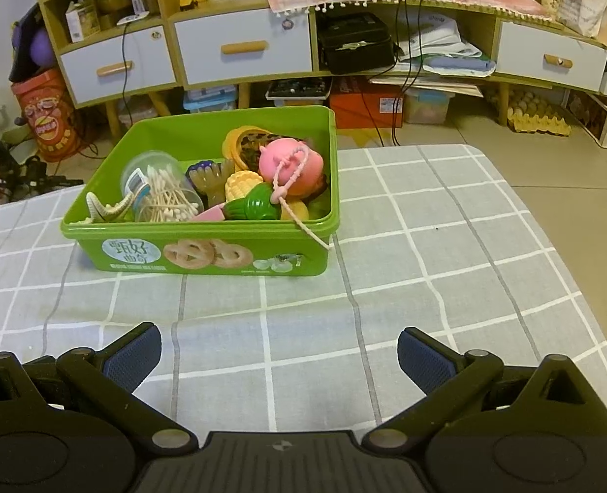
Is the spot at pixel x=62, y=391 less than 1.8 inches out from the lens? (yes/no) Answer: no
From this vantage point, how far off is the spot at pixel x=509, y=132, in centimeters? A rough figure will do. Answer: 106 centimeters
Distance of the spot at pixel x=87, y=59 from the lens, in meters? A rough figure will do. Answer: 0.85 meters
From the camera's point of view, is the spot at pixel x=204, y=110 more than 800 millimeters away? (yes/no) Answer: yes
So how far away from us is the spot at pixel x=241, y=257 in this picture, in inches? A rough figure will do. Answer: 12 inches
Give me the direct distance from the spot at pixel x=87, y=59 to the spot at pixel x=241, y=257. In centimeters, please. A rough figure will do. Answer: 98 centimeters
